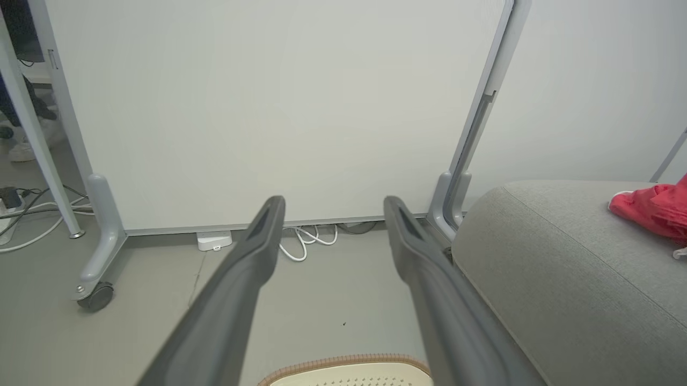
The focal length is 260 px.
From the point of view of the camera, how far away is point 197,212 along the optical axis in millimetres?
696

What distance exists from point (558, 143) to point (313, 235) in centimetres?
90.1

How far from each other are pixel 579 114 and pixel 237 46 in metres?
1.056

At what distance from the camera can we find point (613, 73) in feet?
2.586

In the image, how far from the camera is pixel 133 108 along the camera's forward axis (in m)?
0.539

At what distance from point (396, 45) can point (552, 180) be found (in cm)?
48.1

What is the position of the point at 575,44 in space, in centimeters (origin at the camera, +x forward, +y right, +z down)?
(71.0, 65.4, -40.4)

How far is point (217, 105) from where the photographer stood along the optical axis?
57.8 centimetres

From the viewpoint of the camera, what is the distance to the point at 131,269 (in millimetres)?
656

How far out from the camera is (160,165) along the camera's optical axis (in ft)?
2.008

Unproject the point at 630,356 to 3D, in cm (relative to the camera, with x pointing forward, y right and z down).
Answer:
(30.8, 36.6, 21.9)

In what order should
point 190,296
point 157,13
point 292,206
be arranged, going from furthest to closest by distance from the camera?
point 292,206 > point 190,296 > point 157,13

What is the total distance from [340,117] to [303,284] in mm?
446

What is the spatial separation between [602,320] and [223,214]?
0.795m

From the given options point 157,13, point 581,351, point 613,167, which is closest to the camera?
point 581,351

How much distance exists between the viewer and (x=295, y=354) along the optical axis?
20.91 inches

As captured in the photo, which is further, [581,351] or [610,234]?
[610,234]

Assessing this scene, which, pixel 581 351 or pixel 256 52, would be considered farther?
pixel 256 52

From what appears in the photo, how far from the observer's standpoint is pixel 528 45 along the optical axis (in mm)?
684

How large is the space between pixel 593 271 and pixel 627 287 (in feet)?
0.140

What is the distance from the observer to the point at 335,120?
2.183 ft

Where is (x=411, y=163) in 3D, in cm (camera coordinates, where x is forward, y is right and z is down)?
(79.2, 20.4, -6.7)

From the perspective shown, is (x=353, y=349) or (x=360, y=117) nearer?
(x=353, y=349)
